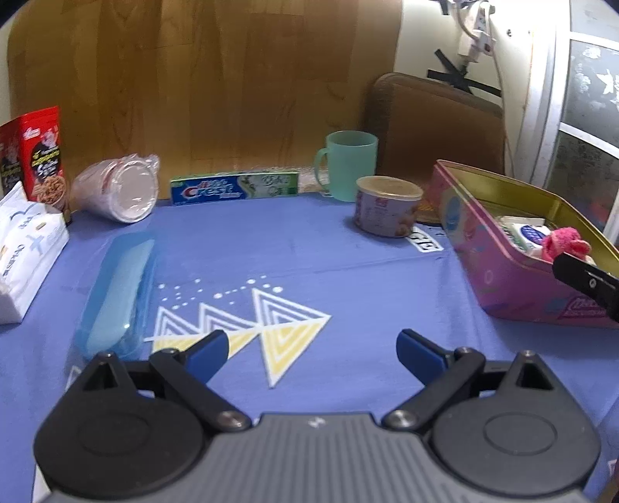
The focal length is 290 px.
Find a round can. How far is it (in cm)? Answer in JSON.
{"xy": [387, 203], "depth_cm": 32.1}
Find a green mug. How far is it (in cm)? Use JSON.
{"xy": [351, 151], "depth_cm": 39.4}
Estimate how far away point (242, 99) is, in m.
0.408
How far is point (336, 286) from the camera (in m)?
0.256
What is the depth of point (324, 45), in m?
0.377
